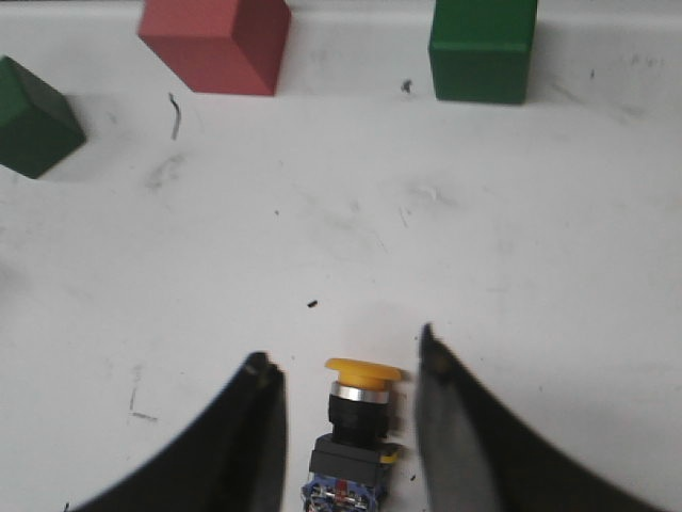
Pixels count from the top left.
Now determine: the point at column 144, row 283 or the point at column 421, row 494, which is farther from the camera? point at column 144, row 283
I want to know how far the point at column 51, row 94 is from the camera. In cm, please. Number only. 35.6
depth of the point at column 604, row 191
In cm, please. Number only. 27.4
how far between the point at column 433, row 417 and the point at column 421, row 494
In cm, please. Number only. 17.4
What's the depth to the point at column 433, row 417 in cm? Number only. 11.6
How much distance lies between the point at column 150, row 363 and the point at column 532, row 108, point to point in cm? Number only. 26.6
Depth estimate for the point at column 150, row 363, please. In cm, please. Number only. 31.6
